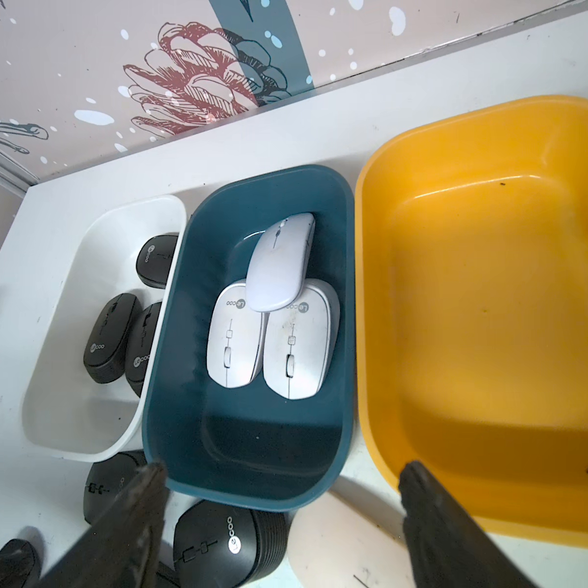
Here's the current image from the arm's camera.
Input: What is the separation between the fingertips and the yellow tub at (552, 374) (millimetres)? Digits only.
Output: 215
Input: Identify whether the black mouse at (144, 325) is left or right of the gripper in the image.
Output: left
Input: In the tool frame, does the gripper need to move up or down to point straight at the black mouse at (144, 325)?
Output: down
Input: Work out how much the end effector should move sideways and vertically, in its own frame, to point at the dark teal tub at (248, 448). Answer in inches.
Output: left by 1.2 / down by 5.8
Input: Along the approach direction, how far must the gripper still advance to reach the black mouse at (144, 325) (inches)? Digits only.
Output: 9.2
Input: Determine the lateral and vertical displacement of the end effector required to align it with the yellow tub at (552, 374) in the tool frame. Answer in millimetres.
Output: right by 176 / down by 56
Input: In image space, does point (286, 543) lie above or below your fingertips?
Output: below
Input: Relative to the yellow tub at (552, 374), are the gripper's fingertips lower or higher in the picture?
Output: lower
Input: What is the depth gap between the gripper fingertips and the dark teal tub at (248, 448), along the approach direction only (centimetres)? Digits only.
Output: 13.1
